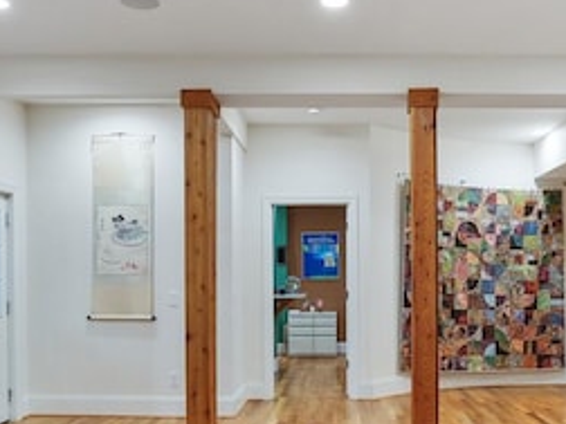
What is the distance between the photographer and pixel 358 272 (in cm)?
655

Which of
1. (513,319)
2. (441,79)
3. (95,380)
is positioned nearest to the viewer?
(441,79)

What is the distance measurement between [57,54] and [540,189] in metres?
5.24

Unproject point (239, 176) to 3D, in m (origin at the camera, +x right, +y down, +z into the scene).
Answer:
(-0.41, -0.32, 6.58)

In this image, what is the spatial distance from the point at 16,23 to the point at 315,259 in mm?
7406

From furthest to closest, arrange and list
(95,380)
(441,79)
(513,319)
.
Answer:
(513,319), (95,380), (441,79)

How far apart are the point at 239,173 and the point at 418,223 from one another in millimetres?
2570

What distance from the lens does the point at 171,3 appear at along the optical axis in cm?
387

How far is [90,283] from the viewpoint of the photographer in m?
5.97

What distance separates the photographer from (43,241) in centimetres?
605

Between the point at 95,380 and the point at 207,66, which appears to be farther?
the point at 95,380

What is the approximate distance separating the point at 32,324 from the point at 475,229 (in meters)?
4.62

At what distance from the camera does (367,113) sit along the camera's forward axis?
640cm

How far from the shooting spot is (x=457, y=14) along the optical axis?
388 centimetres

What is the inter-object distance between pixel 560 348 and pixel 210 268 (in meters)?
4.61

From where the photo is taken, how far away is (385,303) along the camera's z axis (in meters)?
6.72

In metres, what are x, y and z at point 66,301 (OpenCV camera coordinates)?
(-1.93, 0.84, 5.98)

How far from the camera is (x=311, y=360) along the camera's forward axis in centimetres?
956

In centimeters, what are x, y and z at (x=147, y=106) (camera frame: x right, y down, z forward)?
(-118, -90, 605)

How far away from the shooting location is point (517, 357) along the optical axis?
7000 mm

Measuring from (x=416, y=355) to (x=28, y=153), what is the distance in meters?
3.95

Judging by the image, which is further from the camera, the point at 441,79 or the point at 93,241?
the point at 93,241
